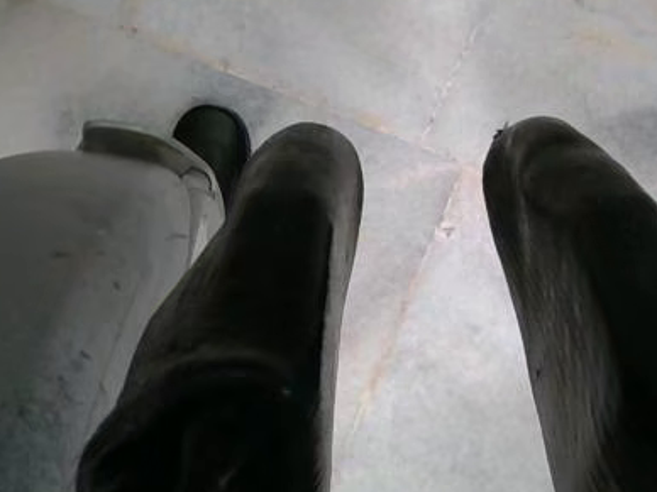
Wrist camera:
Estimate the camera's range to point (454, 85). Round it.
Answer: Around 60 cm.
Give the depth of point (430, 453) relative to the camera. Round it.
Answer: Around 68 cm.
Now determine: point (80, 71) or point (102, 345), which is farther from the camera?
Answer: Point (80, 71).
